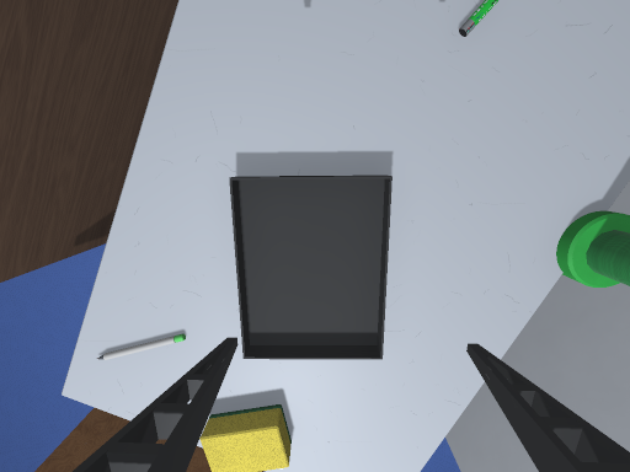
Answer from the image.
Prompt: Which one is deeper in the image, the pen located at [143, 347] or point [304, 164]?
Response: Looks like the pen located at [143, 347].

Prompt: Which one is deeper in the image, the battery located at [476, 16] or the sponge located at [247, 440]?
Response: Looks like the sponge.

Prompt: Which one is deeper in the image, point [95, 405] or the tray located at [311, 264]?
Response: Looks like point [95, 405].

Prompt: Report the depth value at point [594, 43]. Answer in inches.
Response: Approximately 12.0 inches.

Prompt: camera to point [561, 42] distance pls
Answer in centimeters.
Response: 30.4 centimeters from the camera.

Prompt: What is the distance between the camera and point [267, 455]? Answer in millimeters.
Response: It's 393 millimeters away.

